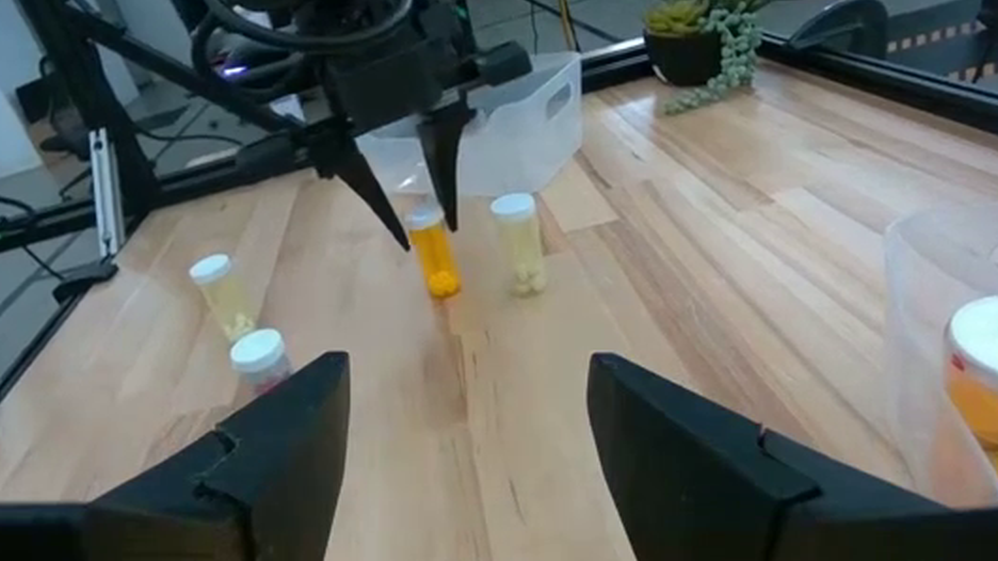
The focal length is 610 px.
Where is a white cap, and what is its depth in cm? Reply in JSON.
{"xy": [258, 349], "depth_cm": 29.6}
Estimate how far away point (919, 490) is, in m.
0.22
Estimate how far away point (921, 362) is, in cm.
26.3
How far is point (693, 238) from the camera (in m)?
0.39
